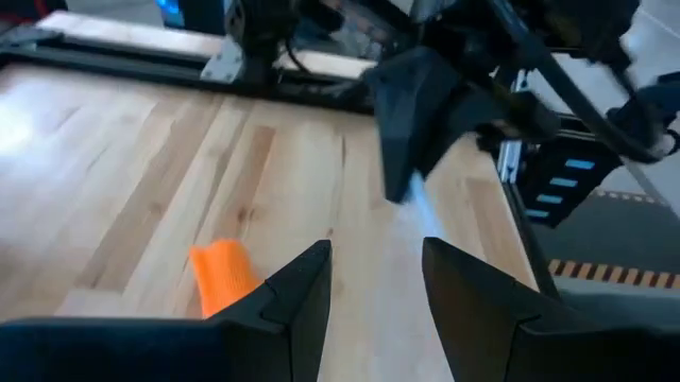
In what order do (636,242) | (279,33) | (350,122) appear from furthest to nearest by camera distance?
(636,242) > (350,122) > (279,33)

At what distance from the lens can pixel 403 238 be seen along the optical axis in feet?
1.283

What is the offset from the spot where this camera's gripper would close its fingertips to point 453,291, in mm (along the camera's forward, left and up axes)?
(-28, -16, -4)

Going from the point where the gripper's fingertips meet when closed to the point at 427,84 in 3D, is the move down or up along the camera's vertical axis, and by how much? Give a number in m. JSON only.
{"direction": "up", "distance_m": 0.076}

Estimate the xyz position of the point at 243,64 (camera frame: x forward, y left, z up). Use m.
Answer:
(0.509, 0.146, 0.193)

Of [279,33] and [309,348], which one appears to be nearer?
[309,348]

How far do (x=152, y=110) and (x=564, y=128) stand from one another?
2.096 feet

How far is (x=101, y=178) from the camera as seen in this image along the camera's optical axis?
388 millimetres

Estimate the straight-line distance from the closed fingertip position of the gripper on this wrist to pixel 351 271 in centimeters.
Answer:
25.1

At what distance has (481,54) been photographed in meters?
0.187

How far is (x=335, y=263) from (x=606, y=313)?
17.74 inches

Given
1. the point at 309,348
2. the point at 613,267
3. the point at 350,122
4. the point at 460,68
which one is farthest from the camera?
the point at 613,267

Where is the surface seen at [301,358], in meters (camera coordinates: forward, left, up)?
(0.065, 0.008, -0.031)

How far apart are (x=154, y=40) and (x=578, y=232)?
1686 mm

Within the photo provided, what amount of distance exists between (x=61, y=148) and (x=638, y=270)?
1.870 m

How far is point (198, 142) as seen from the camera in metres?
0.449

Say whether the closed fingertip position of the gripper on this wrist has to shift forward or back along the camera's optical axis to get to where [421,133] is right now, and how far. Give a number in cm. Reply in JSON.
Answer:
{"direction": "forward", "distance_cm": 7.9}

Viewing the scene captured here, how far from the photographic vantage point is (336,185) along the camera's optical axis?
43.3 cm

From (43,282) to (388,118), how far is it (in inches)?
13.13

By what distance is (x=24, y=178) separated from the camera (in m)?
0.373

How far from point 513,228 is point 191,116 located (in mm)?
455

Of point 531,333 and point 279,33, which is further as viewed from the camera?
point 279,33

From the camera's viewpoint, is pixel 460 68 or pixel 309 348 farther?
pixel 460 68

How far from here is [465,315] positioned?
7.5cm

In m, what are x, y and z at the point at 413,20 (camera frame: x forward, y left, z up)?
(0.190, -0.040, 0.096)

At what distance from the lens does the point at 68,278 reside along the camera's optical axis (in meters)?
0.308

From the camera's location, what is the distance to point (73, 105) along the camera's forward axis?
0.464m
